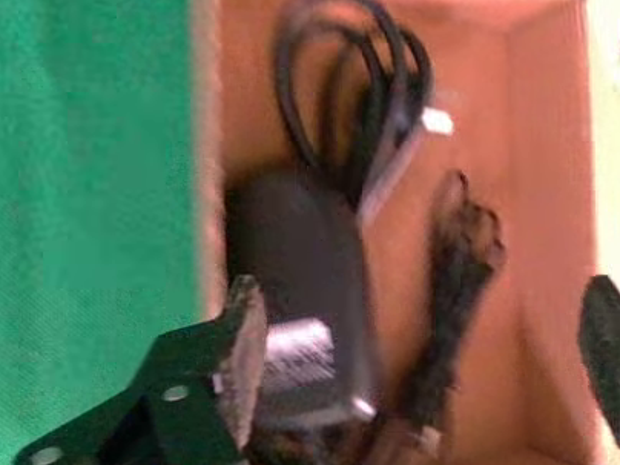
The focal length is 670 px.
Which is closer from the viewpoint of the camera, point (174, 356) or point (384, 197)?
point (174, 356)

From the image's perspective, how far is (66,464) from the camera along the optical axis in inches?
3.90

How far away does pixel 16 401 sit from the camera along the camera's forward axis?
9.81 inches

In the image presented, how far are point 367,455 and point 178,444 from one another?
225 mm

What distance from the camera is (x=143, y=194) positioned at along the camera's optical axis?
278 mm

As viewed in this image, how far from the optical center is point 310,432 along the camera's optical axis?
0.287 m

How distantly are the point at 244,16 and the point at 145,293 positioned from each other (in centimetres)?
13.0

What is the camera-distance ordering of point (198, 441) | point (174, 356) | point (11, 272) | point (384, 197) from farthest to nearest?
1. point (384, 197)
2. point (11, 272)
3. point (174, 356)
4. point (198, 441)

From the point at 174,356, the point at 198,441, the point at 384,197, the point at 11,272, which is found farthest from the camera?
the point at 384,197

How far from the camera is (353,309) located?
10.86 inches

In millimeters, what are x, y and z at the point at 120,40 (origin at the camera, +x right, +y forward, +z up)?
(-75, 281, 76)

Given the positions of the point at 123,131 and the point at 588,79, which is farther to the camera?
the point at 588,79

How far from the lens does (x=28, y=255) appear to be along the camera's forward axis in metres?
0.257

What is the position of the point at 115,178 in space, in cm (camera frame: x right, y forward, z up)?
(-7.5, 27.4, 2.1)

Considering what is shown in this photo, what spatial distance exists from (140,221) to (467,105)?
180 millimetres

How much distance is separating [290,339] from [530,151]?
0.174m

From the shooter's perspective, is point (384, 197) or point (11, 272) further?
point (384, 197)

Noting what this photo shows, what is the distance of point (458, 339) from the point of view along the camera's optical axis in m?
0.330

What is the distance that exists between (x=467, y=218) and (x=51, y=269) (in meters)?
0.198

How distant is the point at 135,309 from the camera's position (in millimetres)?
270

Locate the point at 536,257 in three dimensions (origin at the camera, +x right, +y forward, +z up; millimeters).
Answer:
(121, 347, -13)

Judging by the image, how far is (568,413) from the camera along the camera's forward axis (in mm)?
331

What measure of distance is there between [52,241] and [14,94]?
5.6 centimetres
